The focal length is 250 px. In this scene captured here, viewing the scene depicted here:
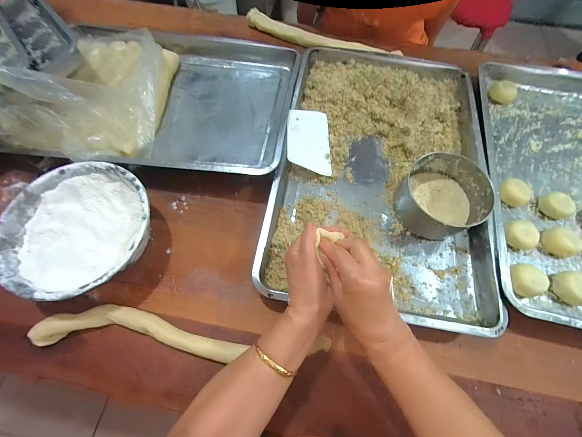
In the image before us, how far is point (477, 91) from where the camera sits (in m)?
0.567

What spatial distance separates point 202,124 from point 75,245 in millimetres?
344

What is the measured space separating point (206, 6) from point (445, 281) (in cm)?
169.8

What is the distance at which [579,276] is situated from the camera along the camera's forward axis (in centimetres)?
41.4

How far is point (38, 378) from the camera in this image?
0.380 meters

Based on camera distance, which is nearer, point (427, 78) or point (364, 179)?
point (364, 179)

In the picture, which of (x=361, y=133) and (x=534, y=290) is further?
(x=361, y=133)

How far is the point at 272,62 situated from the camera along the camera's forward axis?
64.5 centimetres

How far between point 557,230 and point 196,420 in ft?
2.096

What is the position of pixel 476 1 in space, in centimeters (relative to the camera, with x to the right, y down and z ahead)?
(82.3, -96.4, 112.8)

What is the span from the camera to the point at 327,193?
19.95 inches

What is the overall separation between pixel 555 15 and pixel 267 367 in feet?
9.626

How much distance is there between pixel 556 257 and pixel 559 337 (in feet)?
0.473

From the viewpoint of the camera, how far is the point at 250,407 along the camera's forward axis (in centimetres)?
28.2

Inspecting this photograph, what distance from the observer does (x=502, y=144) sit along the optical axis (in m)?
0.561

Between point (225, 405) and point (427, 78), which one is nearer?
point (225, 405)

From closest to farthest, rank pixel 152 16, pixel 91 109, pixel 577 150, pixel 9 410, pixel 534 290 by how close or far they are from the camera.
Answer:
pixel 534 290 → pixel 91 109 → pixel 577 150 → pixel 152 16 → pixel 9 410

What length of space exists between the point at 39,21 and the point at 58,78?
0.422 meters

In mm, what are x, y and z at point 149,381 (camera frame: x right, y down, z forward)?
(-216, 248, 389)

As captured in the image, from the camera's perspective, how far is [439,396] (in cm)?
26.9

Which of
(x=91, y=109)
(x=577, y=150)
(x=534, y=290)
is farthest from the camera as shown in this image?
(x=577, y=150)

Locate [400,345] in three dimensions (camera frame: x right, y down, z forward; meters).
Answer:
(0.125, 0.146, 0.291)

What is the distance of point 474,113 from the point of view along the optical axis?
21.24 inches
